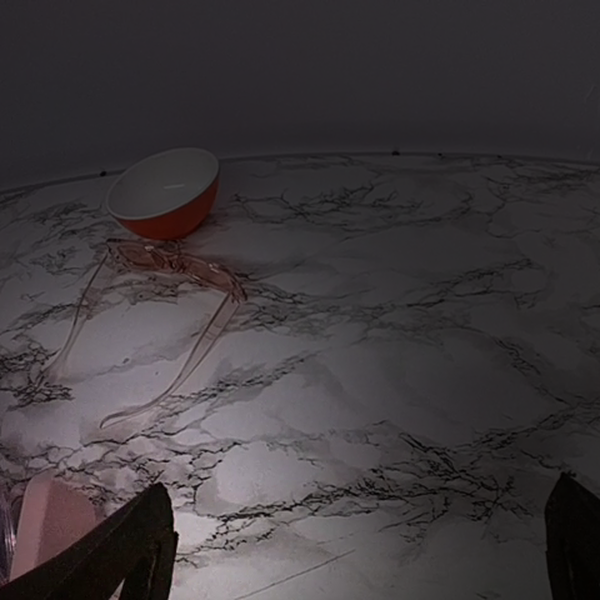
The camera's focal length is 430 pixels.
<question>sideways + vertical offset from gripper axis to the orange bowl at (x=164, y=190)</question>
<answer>20.0 centimeters left and 0.7 centimeters up.</answer>
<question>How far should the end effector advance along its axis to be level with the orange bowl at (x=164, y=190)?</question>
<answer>36.1 centimeters.</answer>
